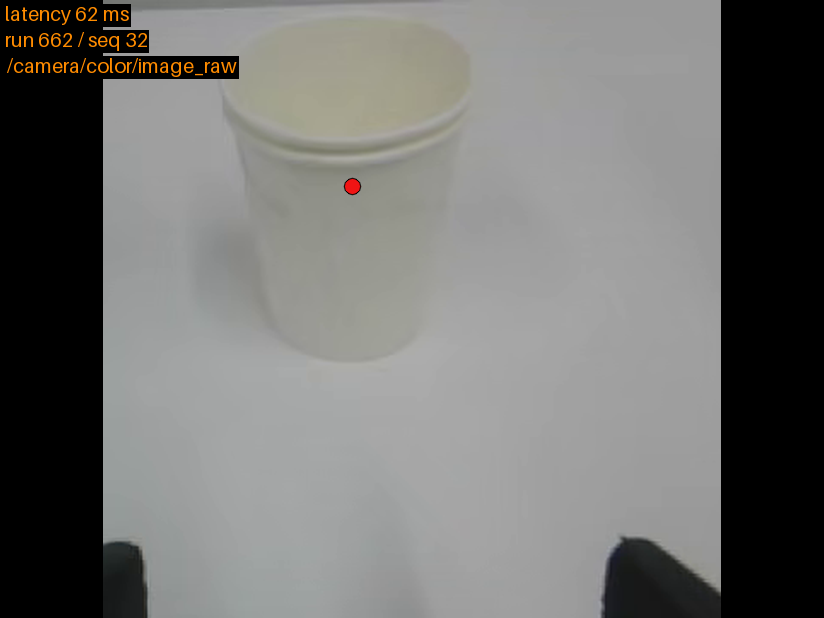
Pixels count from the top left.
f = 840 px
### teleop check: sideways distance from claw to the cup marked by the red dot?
left by 0.5 cm

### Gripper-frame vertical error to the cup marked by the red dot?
up by 4.3 cm

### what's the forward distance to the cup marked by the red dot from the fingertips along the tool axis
11.5 cm

